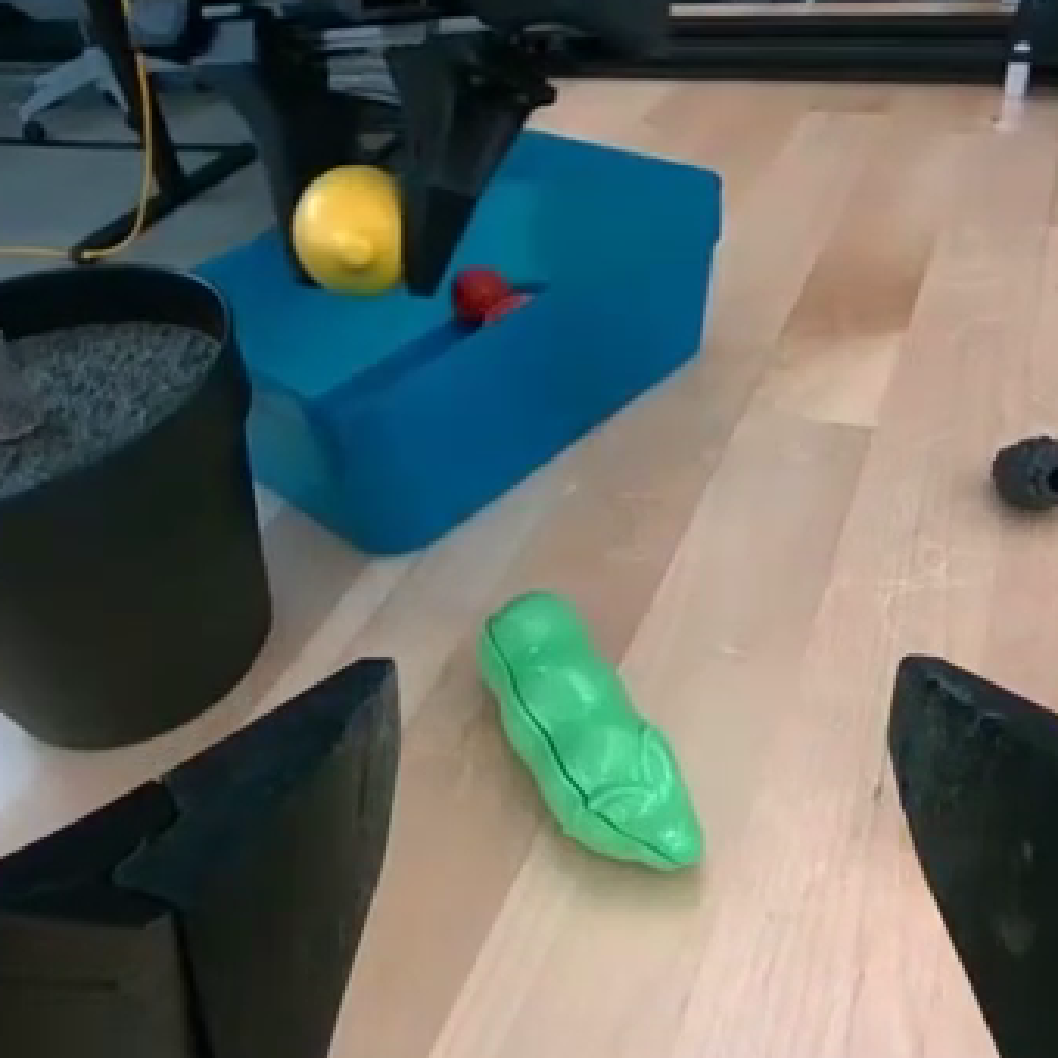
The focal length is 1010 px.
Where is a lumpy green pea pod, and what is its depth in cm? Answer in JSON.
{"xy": [595, 754], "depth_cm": 22.8}
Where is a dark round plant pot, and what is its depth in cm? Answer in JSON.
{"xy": [76, 589], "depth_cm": 23.3}
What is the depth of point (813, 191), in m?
0.508
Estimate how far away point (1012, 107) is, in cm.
56.3
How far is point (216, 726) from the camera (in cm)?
28.5
